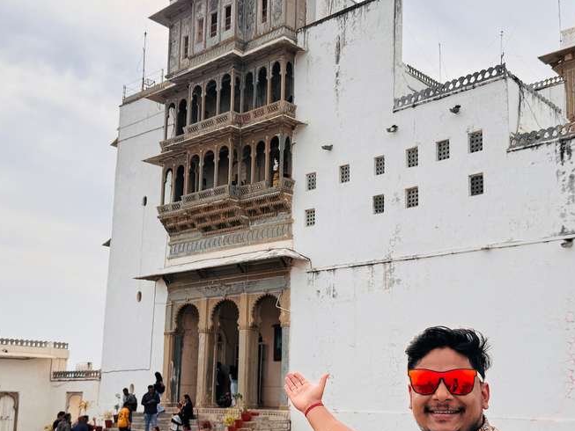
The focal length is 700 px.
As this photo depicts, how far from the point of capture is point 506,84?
16.2 meters

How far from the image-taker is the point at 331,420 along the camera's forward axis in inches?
103

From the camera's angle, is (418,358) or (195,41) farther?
(195,41)

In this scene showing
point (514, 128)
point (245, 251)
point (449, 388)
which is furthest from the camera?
point (245, 251)

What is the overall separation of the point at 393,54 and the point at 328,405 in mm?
9337

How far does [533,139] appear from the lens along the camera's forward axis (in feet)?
51.2

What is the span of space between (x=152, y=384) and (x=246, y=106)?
29.8 feet

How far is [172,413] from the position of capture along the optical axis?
67.1ft

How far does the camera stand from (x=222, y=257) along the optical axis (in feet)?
69.8

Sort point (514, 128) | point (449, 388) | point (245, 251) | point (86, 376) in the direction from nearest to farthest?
1. point (449, 388)
2. point (514, 128)
3. point (245, 251)
4. point (86, 376)

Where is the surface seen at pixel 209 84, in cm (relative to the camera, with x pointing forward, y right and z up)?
(2260, -247, 414)

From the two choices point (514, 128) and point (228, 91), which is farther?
point (228, 91)

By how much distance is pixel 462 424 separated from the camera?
200 centimetres

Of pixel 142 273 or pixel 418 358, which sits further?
pixel 142 273

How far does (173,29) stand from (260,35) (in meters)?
4.22

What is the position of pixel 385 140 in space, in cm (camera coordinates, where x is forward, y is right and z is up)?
(1836, 254, 194)

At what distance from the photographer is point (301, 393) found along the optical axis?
2784 millimetres

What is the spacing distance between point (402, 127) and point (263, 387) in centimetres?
894

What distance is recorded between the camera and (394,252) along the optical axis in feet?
57.5

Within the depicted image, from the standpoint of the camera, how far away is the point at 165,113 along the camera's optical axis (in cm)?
2495

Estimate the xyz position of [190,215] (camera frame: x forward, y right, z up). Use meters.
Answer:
(22.05, -3.02, 0.00)

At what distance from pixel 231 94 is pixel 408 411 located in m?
10.7

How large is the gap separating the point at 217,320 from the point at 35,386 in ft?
37.0
